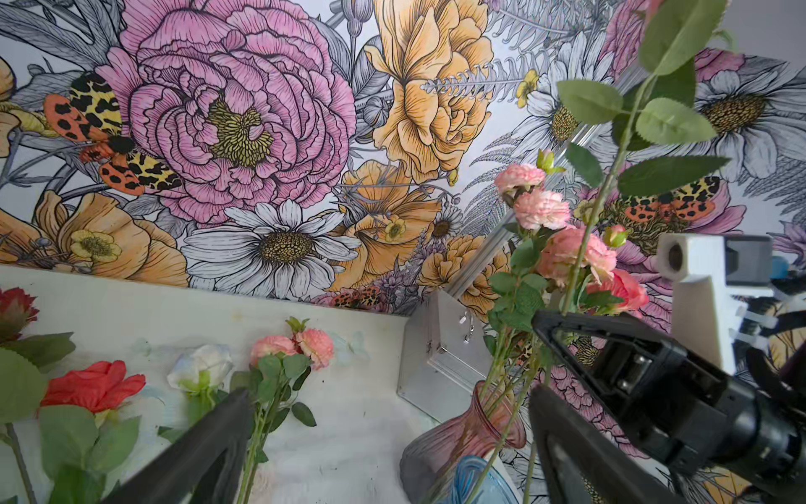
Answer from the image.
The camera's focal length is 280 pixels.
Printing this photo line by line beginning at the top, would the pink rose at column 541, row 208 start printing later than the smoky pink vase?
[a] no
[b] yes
[a]

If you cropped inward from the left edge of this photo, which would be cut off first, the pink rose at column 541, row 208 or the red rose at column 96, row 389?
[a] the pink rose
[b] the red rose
[b]

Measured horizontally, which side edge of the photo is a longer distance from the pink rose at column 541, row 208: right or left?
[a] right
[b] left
[b]

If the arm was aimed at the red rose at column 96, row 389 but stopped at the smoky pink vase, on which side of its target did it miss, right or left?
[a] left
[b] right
[b]

